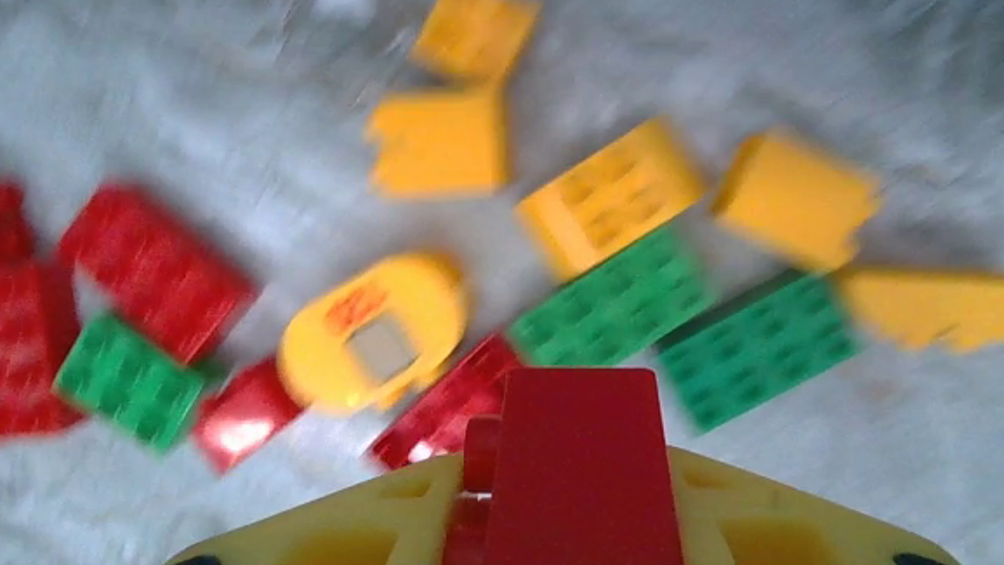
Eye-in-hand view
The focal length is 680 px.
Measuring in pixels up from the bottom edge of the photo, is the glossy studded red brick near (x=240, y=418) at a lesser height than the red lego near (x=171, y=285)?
Yes.
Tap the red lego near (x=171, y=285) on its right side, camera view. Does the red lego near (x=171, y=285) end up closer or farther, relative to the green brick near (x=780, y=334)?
Farther.
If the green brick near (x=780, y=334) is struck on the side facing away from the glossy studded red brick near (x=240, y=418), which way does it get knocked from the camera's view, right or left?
Left.
